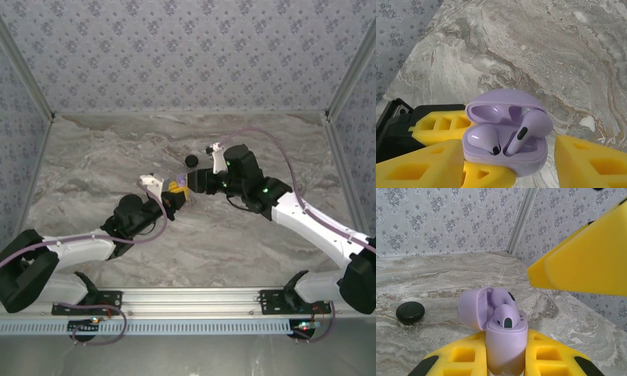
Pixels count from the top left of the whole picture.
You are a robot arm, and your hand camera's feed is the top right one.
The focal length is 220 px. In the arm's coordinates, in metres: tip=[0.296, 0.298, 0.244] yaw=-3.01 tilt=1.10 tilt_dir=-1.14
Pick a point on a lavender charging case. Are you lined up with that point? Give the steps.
Lavender charging case: pixel (505, 153)
Where the gripper would land if lowered straight down: (538, 157)
Offset right in the image ≈ -0.016 m
Offset up in the image ≈ 0.002 m
Image right, in the arm's axes = (cos(yaw), sin(yaw)) = (cos(-3.01), sin(-3.01)) = (-0.991, -0.131)
Image up, in the arm's axes = (-sin(yaw), cos(yaw)) = (0.131, -0.991)
Move = offset right × image right + offset up × image up = -0.016 × (-0.991, -0.131) + 0.002 × (0.131, -0.991) = (0.016, 0.000) m
Goal = tip + move = (0.296, 0.298) + (0.016, 0.000) = (0.312, 0.298) m
Length of the move = √(0.016² + 0.000²) = 0.016 m
Lined up (within 0.02 m)? 0.016 < 0.02, so yes
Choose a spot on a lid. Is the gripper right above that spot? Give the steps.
Lid: pixel (505, 106)
Where the gripper would land if lowered straight down: (538, 157)
Offset right in the image ≈ -0.013 m
Offset up in the image ≈ 0.027 m
Image right, in the arm's axes = (cos(yaw), sin(yaw)) = (cos(-3.01), sin(-3.01)) = (-0.991, -0.131)
Image up, in the arm's axes = (-sin(yaw), cos(yaw)) = (0.131, -0.991)
Move = offset right × image right + offset up × image up = -0.013 × (-0.991, -0.131) + 0.027 × (0.131, -0.991) = (0.016, -0.025) m
Goal = tip + move = (0.296, 0.298) + (0.016, -0.025) = (0.312, 0.273) m
Length of the move = √(0.016² + (-0.025)²) = 0.030 m
Lined up (within 0.02 m)? 0.030 ≥ 0.02, so no
